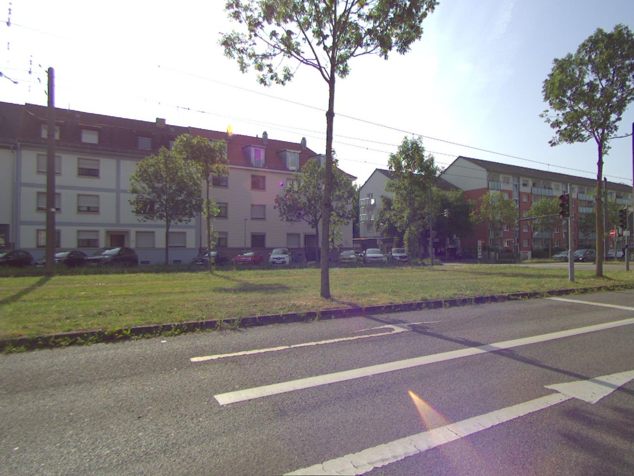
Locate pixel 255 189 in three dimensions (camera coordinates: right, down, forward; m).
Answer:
(-6.60, -5.09, 42.19)

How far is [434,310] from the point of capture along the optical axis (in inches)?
335

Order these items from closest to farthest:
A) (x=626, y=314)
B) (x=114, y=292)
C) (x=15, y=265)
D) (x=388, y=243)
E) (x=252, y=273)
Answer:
(x=626, y=314) → (x=114, y=292) → (x=252, y=273) → (x=15, y=265) → (x=388, y=243)

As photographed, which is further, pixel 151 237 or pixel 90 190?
pixel 151 237

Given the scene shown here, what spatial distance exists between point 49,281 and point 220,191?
27414 mm

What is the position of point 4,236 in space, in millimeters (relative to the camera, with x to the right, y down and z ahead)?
(-25256, -132, 31670)

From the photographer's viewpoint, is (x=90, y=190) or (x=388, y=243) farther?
(x=388, y=243)

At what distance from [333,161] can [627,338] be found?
21.7ft

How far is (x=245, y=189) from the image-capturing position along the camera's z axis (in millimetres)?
41657

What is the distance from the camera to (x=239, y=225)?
41235mm

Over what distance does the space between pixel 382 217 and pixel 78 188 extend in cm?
3989

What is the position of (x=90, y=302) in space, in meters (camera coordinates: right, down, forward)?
(-4.84, 1.33, 8.38)

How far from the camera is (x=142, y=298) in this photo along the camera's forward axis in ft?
30.1

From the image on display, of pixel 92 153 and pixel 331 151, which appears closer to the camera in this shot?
pixel 331 151

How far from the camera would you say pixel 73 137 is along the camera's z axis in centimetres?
3489

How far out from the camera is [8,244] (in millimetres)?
31637

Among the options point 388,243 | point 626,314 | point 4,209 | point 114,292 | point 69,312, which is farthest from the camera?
point 388,243

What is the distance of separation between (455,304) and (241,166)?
3527 centimetres

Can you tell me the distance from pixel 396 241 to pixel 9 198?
49.2 m

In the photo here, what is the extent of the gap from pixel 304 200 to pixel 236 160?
8814 mm

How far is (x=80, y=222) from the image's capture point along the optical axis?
3406 cm

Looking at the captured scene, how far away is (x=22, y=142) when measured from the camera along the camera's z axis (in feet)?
104

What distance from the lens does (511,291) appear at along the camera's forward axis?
429 inches
